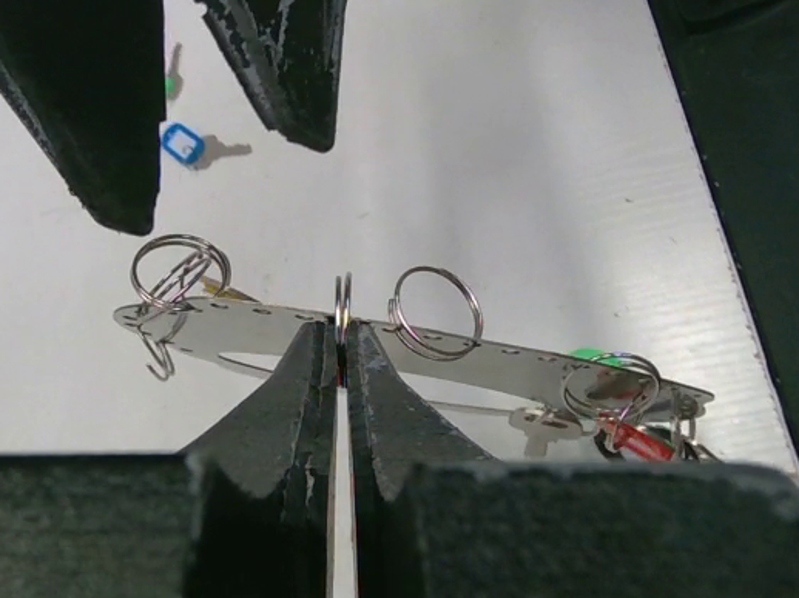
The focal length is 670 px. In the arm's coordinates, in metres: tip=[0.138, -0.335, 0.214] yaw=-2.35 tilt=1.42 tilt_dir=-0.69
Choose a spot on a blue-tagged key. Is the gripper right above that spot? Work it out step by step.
Blue-tagged key: pixel (182, 144)
Spot straight below the gripper: (574, 479)
Gap right in the picture ≈ -0.228 m
Gap up in the picture ≈ 0.250 m
Picture right, in the arm's axes = (cos(yaw), sin(yaw)) = (cos(-2.35), sin(-2.35)) = (-0.703, -0.711)
Picture up, in the arm's axes = (-sin(yaw), cos(yaw)) = (0.711, -0.703)
Move = gap right × picture right + gap up × picture up = -0.228 × (-0.703, -0.711) + 0.250 × (0.711, -0.703) = (0.338, -0.014) m
Goal = tip + move = (0.138, -0.335) + (0.338, -0.014) = (0.476, -0.349) m
Distance to move = √(0.338² + (-0.014)²) = 0.338 m
Lined up (within 0.02 m)? 0.338 ≥ 0.02, so no
